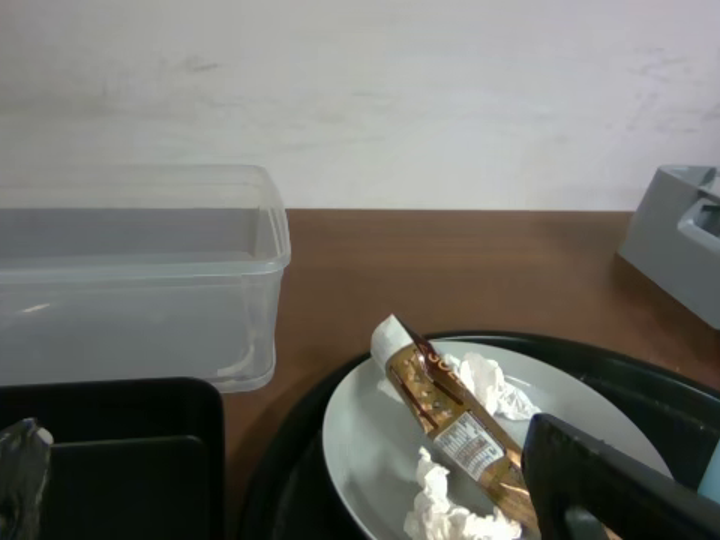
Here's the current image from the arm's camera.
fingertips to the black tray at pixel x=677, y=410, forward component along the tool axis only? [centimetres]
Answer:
about 19.0 cm
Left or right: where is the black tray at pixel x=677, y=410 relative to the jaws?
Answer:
right
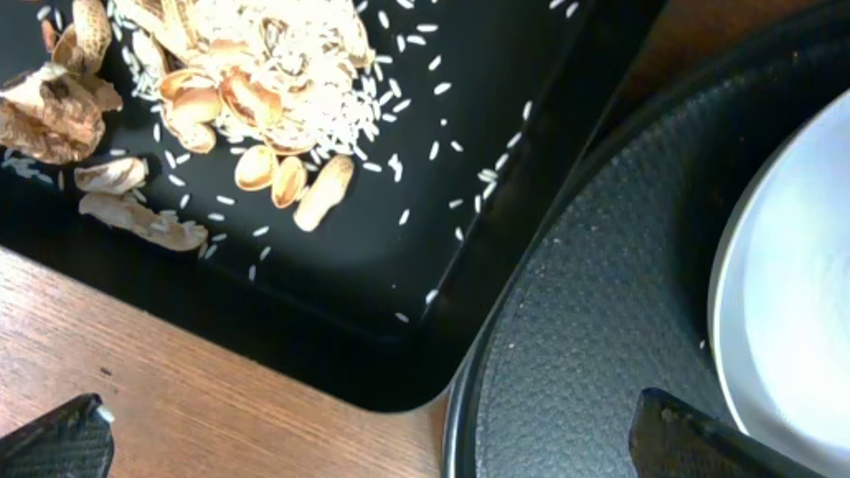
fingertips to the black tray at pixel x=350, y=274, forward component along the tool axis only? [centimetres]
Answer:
about 11.5 cm
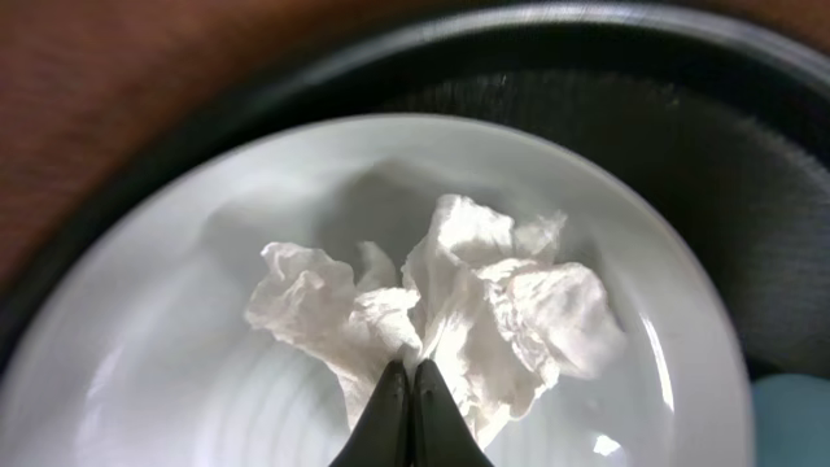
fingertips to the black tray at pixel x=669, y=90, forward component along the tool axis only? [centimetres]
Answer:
about 6.7 cm
